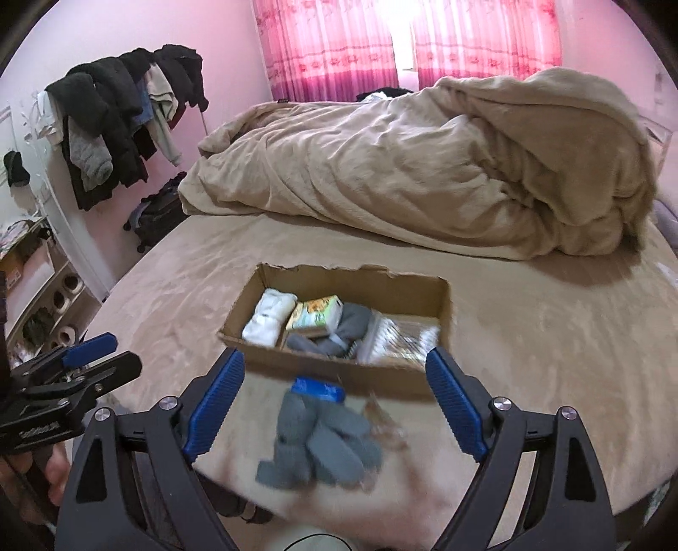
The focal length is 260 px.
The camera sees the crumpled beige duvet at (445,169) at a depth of 14.2 in.
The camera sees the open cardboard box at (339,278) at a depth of 12.9 in.
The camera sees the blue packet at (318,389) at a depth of 10.0 in.
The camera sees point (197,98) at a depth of 49.0 in.
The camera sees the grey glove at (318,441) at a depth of 7.8 in.
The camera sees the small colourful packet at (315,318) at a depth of 11.8 in.
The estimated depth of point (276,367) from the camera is 11.4 in.
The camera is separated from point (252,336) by 11.9 in.
